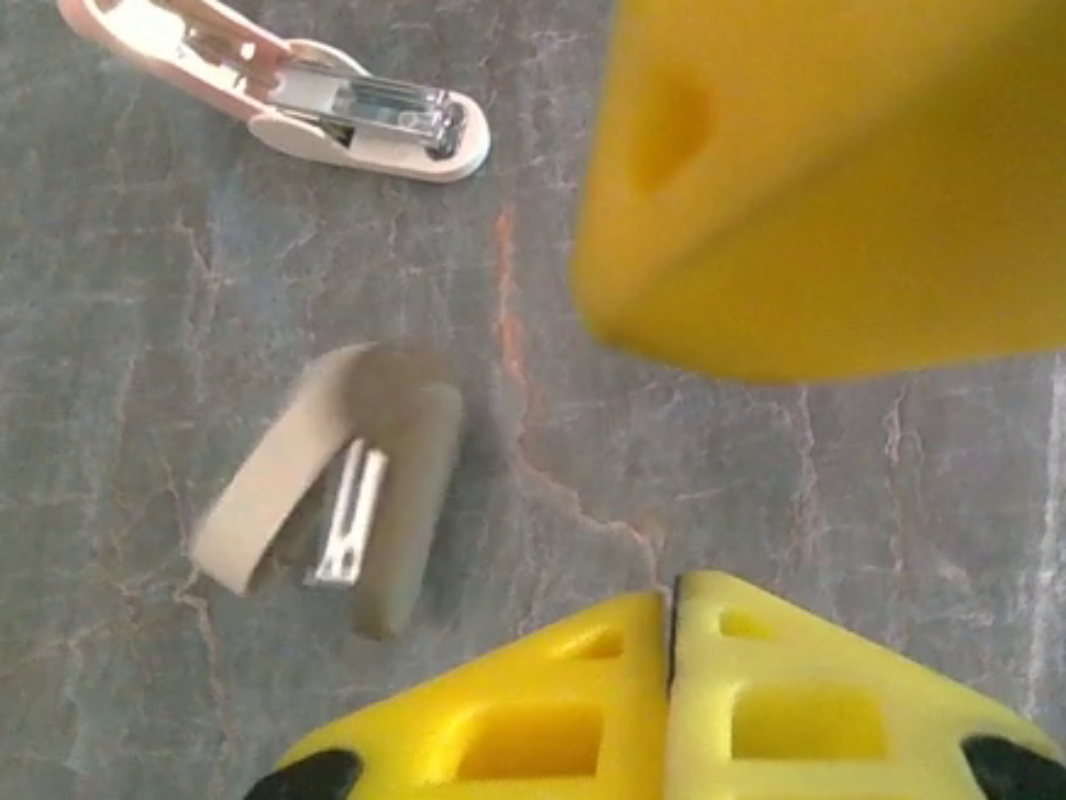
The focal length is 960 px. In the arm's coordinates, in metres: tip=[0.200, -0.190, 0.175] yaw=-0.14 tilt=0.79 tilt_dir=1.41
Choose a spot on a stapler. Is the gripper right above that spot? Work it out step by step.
Stapler: pixel (271, 91)
Going straight down, the gripper lands at: (681, 621)
Error right in the picture ≈ -0.116 m
Error up in the picture ≈ 0.143 m
Picture right, in the arm's axes = (cos(yaw), sin(yaw)) = (cos(-0.14), sin(-0.14)) = (0.990, -0.140)
Picture up, in the arm's axes = (-sin(yaw), cos(yaw)) = (0.140, 0.990)
Move = error right × picture right + error up × picture up = -0.116 × (0.990, -0.140) + 0.143 × (0.140, 0.990) = (-0.095, 0.158) m
Goal = tip + move = (0.200, -0.190) + (-0.095, 0.158) = (0.105, -0.032) m
Length of the move = √((-0.095)² + 0.158²) = 0.184 m
Lined up (within 0.02 m)? 0.184 ≥ 0.02, so no
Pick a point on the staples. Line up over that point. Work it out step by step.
Staples: pixel (350, 518)
Going straight down, the gripper lands at: (681, 621)
Error right in the picture ≈ -0.075 m
Error up in the picture ≈ 0.023 m
Picture right, in the arm's axes = (cos(yaw), sin(yaw)) = (cos(-0.14), sin(-0.14)) = (0.990, -0.140)
Picture up, in the arm's axes = (-sin(yaw), cos(yaw)) = (0.140, 0.990)
Move = error right × picture right + error up × picture up = -0.075 × (0.990, -0.140) + 0.023 × (0.140, 0.990) = (-0.071, 0.033) m
Goal = tip + move = (0.200, -0.190) + (-0.071, 0.033) = (0.129, -0.157) m
Length of the move = √((-0.071)² + 0.033²) = 0.078 m
Lined up already (within 0.02 m)? 0.078 ≥ 0.02, so no
